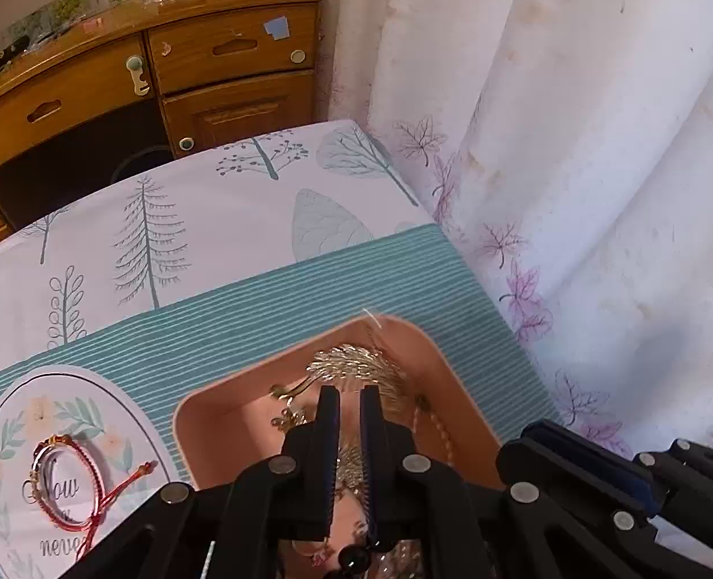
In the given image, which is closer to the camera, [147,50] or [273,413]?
[273,413]

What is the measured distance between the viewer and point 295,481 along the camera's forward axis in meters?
0.073

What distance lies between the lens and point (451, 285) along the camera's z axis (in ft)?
0.801

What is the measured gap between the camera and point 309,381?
0.190 metres

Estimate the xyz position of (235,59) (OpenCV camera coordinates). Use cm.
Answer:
(-24.1, -46.6, 56.7)

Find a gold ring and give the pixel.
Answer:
(69, 482)

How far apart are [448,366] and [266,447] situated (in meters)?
0.106

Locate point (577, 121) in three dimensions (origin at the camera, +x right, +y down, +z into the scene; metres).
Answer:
(0.195, -0.150, 0.239)

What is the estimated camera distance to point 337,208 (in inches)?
10.66

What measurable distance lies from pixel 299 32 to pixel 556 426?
2.506ft

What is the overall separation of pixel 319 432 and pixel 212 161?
282 millimetres

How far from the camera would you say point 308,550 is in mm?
144

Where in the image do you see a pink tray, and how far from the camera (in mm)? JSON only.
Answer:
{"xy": [200, 414], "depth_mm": 154}

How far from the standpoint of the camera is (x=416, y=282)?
0.243 meters

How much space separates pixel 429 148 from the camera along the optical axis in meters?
0.542

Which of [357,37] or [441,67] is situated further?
[357,37]

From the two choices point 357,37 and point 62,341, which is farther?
point 357,37

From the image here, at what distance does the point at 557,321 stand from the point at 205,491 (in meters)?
0.335

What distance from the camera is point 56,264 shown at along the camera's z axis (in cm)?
21.5
